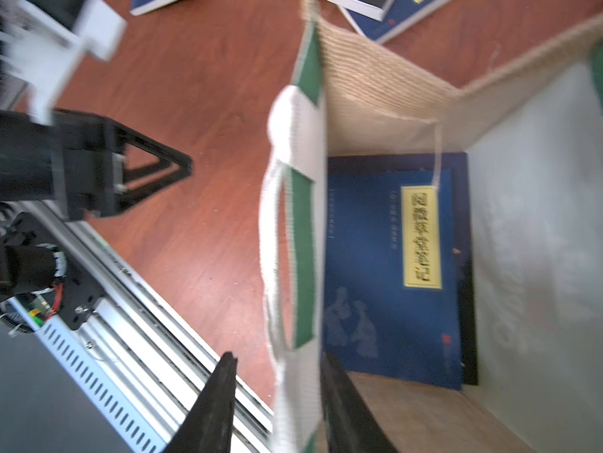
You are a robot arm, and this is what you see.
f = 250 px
**Question:** Tell which is farther away: pixel x=409, y=211 or pixel x=126, y=428.
**Answer:** Pixel x=126, y=428.

**Question:** If I'm looking through this camera, how far away is pixel x=81, y=412, in inches? A rough figure will do.
**Answer:** Around 14 in.

**Question:** From this vantage point, how far off is pixel x=35, y=67, in inches? A rough figure will do.
**Answer:** Around 6 in.

**Question:** Where along the depth axis is pixel x=182, y=243, counting from the camera, in inches? A rough figure will do.
**Answer:** Around 14 in.

**Question:** So how far away from us is pixel x=476, y=340 in this picture, in inches? A rough figure will do.
**Answer:** Around 10 in.

**Question:** Estimate depth: pixel x=64, y=157. In inches, please. A rough figure will do.
**Answer:** Around 6 in.

